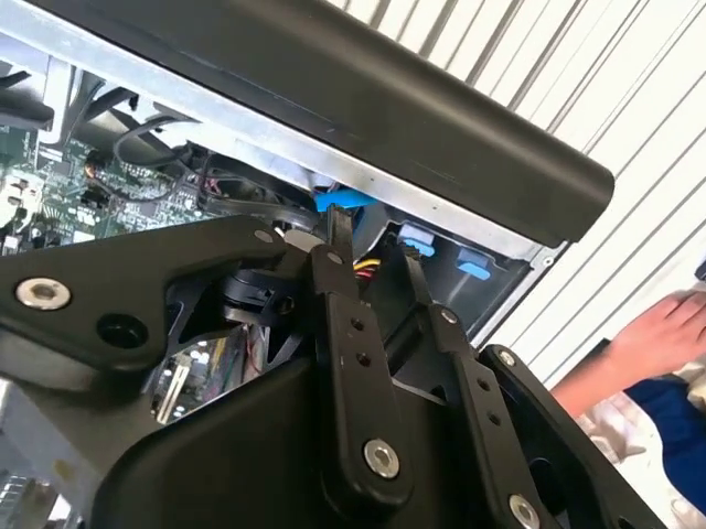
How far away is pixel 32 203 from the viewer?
307 mm

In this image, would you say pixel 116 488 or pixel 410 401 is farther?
pixel 410 401

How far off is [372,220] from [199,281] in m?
0.12

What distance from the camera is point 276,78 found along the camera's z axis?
0.14 m

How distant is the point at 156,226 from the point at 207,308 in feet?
0.81

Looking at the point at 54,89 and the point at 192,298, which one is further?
the point at 54,89

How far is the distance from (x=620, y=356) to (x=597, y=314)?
8.24 inches

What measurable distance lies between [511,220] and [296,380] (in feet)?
0.41

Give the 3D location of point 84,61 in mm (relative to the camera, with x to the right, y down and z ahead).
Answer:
(-80, -61, 130)

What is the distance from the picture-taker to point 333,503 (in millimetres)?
63

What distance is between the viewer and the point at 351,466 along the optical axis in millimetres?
62

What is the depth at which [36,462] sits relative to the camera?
62 mm

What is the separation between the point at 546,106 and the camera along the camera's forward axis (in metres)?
0.32

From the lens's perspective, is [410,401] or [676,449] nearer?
[410,401]

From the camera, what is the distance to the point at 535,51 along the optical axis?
29.8 centimetres

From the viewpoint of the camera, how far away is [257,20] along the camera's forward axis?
128mm

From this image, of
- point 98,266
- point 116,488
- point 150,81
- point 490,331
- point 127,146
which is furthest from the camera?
point 127,146

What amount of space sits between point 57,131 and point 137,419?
0.13m

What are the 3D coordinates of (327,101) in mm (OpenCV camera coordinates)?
(-8, -53, 143)

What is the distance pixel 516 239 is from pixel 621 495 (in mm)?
112

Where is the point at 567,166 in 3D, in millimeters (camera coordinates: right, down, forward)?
(84, -37, 170)

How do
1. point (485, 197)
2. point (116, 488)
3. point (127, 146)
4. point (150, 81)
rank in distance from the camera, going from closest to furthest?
point (116, 488)
point (150, 81)
point (485, 197)
point (127, 146)

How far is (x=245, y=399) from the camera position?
73 millimetres
